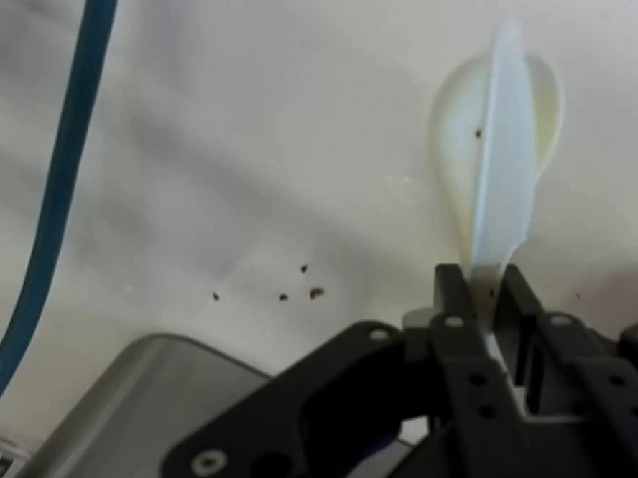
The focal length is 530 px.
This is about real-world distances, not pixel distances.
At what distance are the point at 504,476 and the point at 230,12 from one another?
0.587 ft

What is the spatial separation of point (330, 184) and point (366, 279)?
4.8 cm

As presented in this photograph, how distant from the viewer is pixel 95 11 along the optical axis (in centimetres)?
19.2

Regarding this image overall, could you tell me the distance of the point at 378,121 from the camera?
20.0 cm

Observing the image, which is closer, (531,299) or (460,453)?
(460,453)

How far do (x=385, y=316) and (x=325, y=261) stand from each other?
0.129 ft

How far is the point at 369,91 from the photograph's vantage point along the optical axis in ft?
0.64

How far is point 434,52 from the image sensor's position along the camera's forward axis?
18.3cm

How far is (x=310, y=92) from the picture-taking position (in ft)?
0.66

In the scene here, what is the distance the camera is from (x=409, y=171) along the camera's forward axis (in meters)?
0.21

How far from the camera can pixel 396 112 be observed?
0.646 feet

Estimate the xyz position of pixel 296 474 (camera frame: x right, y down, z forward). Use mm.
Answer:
(-4, 38, 86)

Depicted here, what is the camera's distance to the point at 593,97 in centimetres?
17.6

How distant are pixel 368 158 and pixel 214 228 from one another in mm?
80

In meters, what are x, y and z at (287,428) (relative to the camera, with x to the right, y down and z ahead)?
(-0.005, 0.033, 0.091)

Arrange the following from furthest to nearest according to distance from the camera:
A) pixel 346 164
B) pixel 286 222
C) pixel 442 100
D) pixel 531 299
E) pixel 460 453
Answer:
pixel 286 222 > pixel 346 164 > pixel 442 100 > pixel 531 299 > pixel 460 453
